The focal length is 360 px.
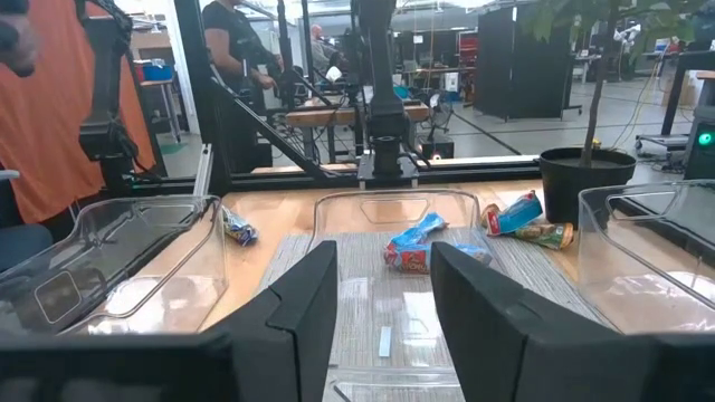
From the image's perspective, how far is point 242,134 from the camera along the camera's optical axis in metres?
0.781

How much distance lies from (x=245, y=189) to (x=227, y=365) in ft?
2.577

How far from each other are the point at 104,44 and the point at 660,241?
1018 millimetres

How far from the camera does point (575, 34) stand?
1.395 feet

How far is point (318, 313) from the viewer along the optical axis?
0.073 metres

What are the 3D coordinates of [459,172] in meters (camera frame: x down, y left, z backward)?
(-0.057, -0.217, -0.752)

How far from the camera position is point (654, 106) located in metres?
4.026

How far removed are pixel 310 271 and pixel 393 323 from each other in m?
0.291

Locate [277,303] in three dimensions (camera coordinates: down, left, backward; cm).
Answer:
(1.9, 1.4, -6.7)

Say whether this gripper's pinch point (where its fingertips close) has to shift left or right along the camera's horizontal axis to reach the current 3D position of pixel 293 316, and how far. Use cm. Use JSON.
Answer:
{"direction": "left", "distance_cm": 2.1}

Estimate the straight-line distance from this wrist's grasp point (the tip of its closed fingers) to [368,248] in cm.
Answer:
39.9

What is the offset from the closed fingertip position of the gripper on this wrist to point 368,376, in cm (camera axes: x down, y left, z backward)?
(12.2, 0.0, -17.7)

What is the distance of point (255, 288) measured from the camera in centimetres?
42.6

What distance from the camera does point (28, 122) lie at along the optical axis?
2.086 m

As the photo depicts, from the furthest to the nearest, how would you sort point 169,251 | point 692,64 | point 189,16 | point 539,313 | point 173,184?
point 692,64, point 173,184, point 189,16, point 169,251, point 539,313

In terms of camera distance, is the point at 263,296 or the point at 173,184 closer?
the point at 263,296

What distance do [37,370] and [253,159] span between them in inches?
32.34

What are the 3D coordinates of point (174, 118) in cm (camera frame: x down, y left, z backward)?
(-99.4, 221.1, -439.7)

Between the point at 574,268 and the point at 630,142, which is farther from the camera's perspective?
the point at 630,142

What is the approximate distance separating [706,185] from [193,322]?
66.9cm

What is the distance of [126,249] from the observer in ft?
1.681

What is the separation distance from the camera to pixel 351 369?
298mm

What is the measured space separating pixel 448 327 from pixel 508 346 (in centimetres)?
2.9

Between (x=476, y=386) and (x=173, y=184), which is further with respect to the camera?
(x=173, y=184)

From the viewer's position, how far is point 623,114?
4.158 metres

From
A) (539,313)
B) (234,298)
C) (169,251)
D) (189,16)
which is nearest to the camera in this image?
(539,313)

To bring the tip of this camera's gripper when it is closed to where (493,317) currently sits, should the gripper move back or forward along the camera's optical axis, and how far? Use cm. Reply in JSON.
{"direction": "back", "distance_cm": 3.9}
